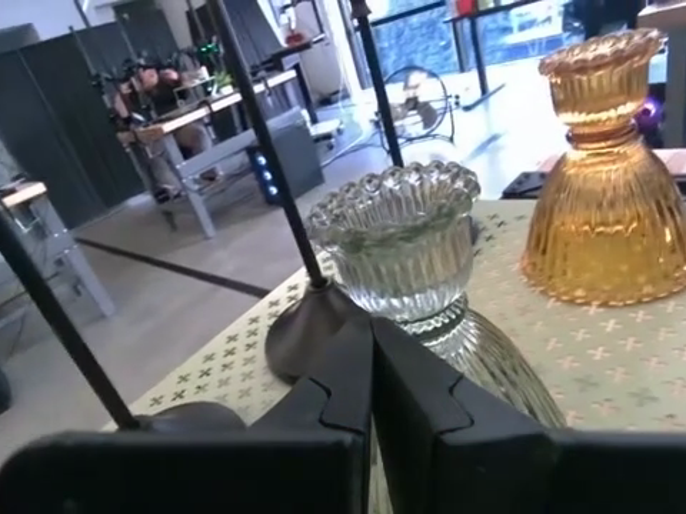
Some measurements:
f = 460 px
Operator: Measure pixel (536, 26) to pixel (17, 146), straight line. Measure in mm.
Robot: around 4500 millimetres
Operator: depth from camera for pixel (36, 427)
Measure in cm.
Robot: around 195.4 centimetres
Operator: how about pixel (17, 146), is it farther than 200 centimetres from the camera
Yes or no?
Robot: yes
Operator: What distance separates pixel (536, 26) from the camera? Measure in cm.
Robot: around 383.4 centimetres
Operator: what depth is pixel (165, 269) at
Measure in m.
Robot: around 3.205 metres
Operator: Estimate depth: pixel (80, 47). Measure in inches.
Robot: around 163.7 inches
